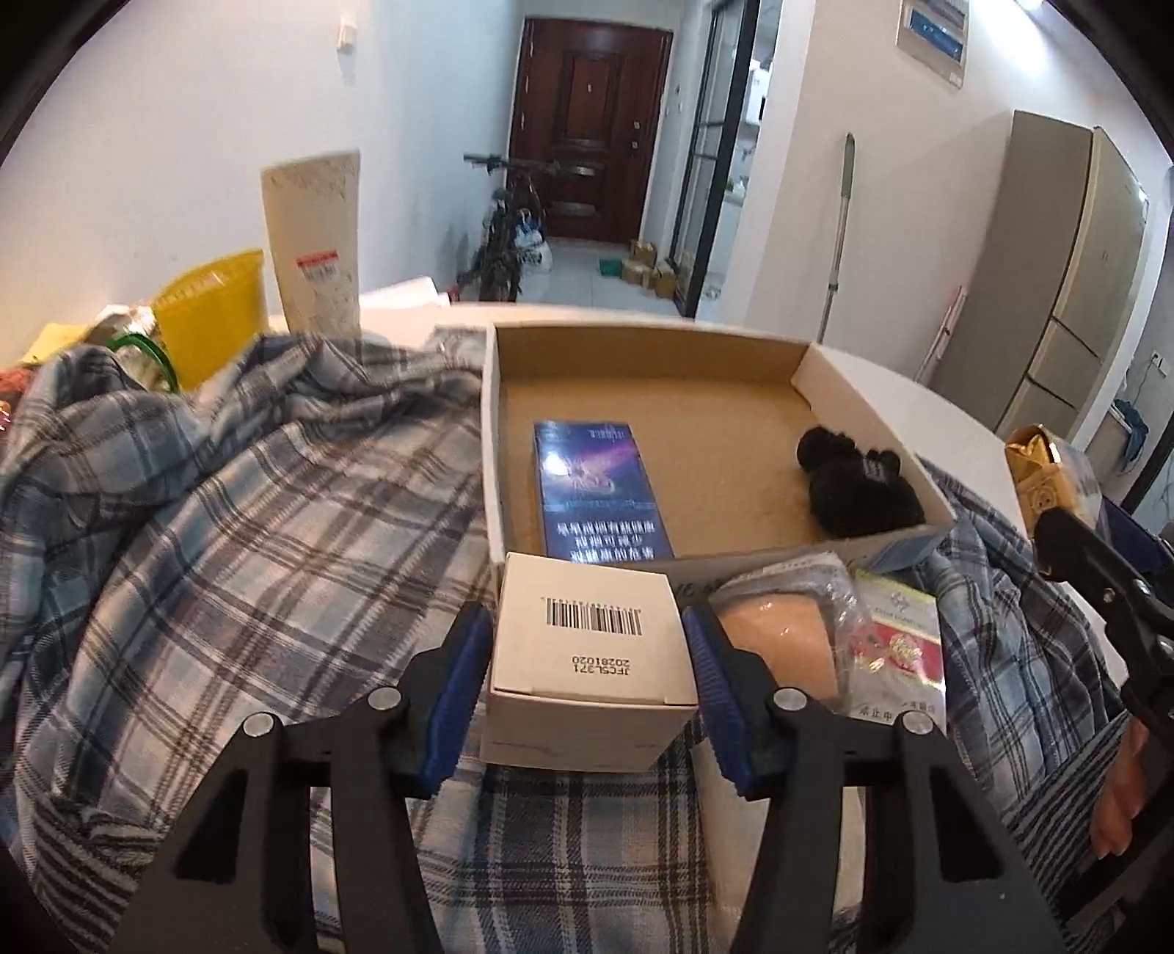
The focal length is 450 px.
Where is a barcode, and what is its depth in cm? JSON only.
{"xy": [569, 614], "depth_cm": 11.5}
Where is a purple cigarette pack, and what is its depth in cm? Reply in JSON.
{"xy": [601, 514], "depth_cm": 18.7}
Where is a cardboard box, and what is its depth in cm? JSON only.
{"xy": [593, 687], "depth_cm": 9.9}
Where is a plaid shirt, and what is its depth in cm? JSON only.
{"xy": [226, 551], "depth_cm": 17.1}
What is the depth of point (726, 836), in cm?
10.3
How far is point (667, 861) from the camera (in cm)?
11.0
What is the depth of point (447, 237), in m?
2.007
